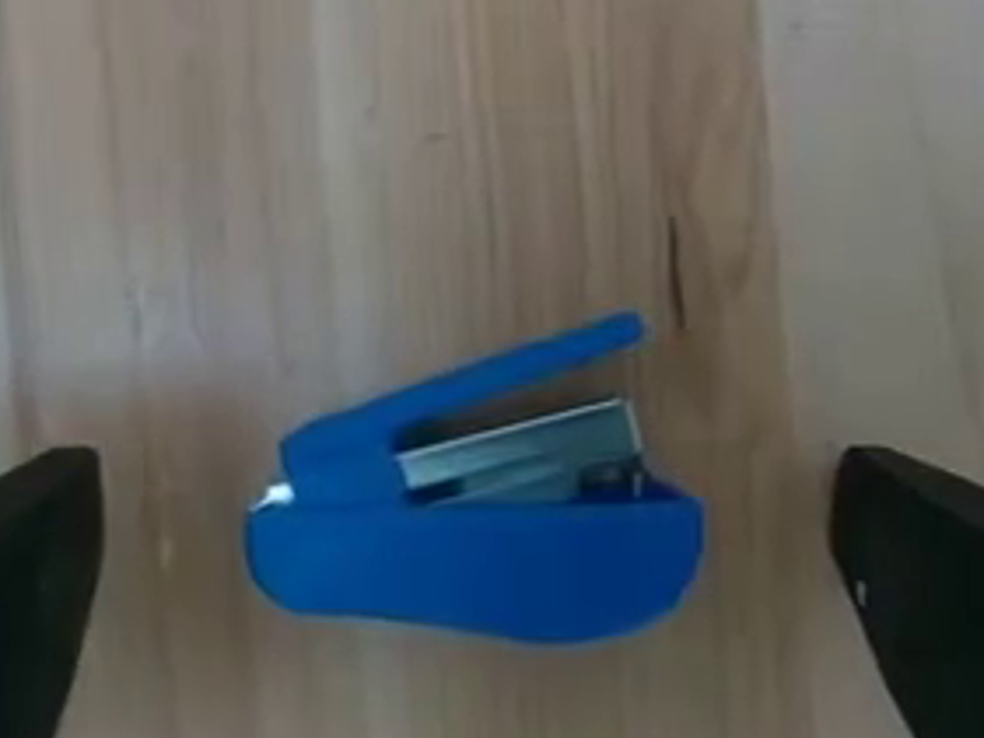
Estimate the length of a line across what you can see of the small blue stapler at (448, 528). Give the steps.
Physical size ≈ 3.5 cm
Endpoints: (260, 587), (644, 467)
Size in the image = √((644 − 260)² + (587 − 467)²) = 402 px
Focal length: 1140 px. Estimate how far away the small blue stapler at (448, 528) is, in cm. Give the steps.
Depth = focal length × physical size / size in the image = 1140 × 3.5 / 402 = 9.9 cm
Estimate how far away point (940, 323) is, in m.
0.110
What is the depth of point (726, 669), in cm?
11.2
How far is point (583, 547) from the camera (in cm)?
9.6
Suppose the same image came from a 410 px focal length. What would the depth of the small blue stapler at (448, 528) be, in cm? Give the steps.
Depth = focal length × physical size / size in the image = 410 × 3.5 / 402 = 3.6 cm
